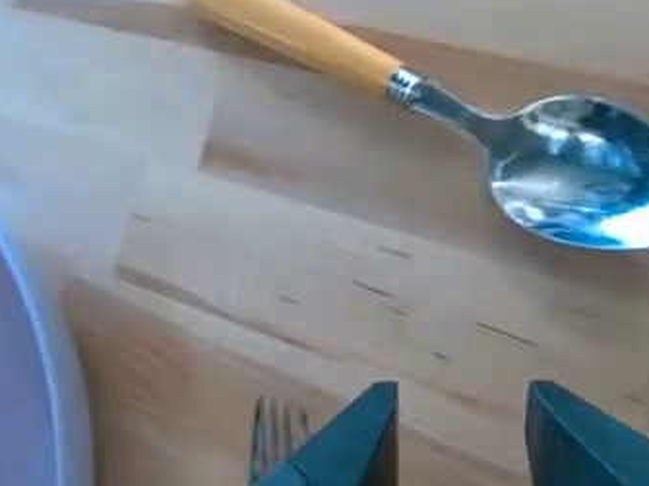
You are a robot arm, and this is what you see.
To spot the yellow-handled spoon at x=589, y=173 near the end of an edge-to-edge sweep of the photo, should the sweep begin at the right or left edge? left
Would a left-to-right scan of this photo reach the silver fork at x=279, y=421 before the yellow-handled spoon at x=589, y=173? yes
